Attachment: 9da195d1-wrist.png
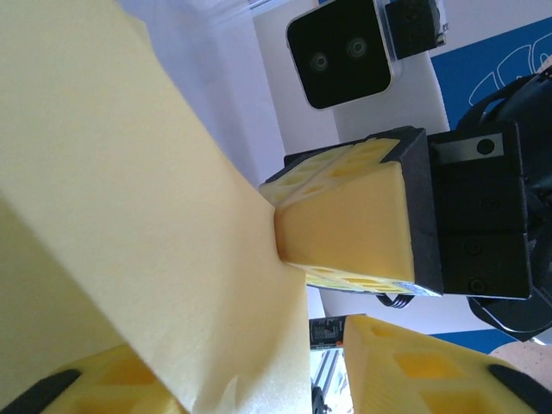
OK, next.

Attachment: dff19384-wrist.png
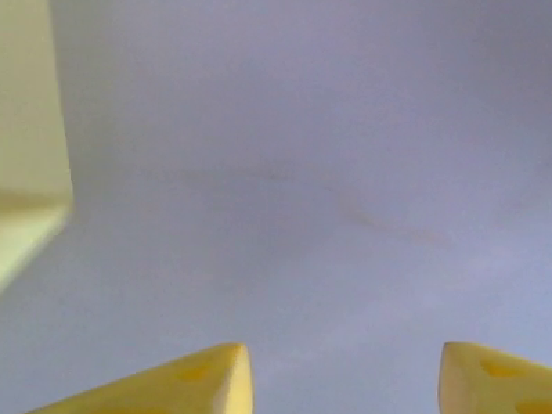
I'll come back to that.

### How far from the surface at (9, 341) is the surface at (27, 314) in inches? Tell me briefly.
Somewhere around 0.3 inches.

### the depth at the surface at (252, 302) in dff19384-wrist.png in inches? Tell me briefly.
I'd estimate 5.5 inches.

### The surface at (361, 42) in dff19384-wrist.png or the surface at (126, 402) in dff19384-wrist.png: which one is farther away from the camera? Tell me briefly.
That's the surface at (361, 42) in dff19384-wrist.png.

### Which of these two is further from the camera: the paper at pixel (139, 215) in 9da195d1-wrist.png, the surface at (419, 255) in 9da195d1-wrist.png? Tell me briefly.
The surface at (419, 255) in 9da195d1-wrist.png, by depth.

